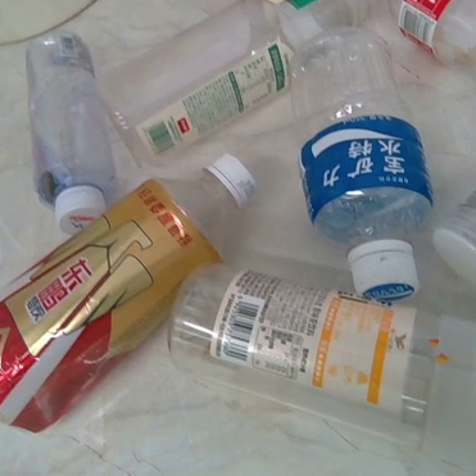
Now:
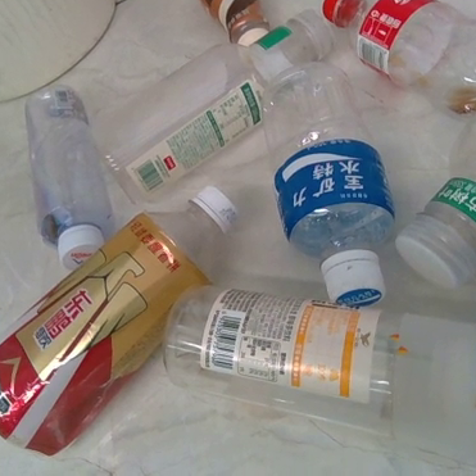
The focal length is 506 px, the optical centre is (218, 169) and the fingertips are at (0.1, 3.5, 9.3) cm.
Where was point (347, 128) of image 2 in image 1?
[386, 104]
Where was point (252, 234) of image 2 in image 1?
[269, 210]
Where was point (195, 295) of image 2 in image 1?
[206, 274]
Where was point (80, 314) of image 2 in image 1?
[78, 286]
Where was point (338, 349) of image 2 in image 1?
[368, 350]
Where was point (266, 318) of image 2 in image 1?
[287, 308]
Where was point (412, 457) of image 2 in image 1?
[432, 468]
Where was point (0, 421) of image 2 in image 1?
out of view
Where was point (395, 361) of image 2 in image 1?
[434, 369]
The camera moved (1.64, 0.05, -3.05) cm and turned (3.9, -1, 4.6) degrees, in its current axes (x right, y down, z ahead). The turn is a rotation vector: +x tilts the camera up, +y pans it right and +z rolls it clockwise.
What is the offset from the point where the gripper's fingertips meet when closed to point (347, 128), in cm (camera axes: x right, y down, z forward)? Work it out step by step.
In image 1: (386, 104)
Lens distortion: small
Without the rotation = (386, 104) rotated by (-3.9, 1, -4.6) degrees = (390, 125)
Shift in x = 390 - 347 = 43 px
Pixels from centre = 390 - 218 = 172 px
Depth = (focal length · move right - pixels from centre · move ahead) / shift = (506 · 1.64 - 172 · (-3.05)) / 43 = (829.84 - (-524.6)) / 43 = 1354.44 / 43 = 31.5 cm
Right of the camera = (x - centre x) · depth / focal length = (347 - 218) · 31.5 / 506 = 8.0 cm
Down from the camera = (y - centre y) · depth / focal length = (128 - 169) · 31.5 / 506 = -2.6 cm
From the fingertips = (right, down, depth) - fingertips = (8.0, -2.6, 31.5) - (0.1, 3.5, 9.3) = (7.9, -6.1, 22.2) cm
Between the fingers? no
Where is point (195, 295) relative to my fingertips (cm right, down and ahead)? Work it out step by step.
In image 1: (206, 274)
Lens distortion: small
Without the rotation = (206, 274) rotated by (-3.9, 1, -4.6) degrees = (225, 311)
Shift in x = 225 - 195 = 30 px
Pixels from centre = 225 - 218 = 7 px
Depth = (focal length · move right - pixels from centre · move ahead) / shift = (506 · 1.64 - 7 · (-3.05)) / 30 = (829.84 - (-21.35)) / 30 = 851.19 / 30 = 28.4 cm
Right of the camera = (x - centre x) · depth / focal length = (195 - 218) · 28.4 / 506 = -1.3 cm
Down from the camera = (y - centre y) · depth / focal length = (295 - 169) · 28.4 / 506 = 7.1 cm
From the fingertips = (right, down, depth) - fingertips = (-1.3, 7.1, 28.4) - (0.1, 3.5, 9.3) = (-1.4, 3.6, 19.1) cm
Between the fingers? no
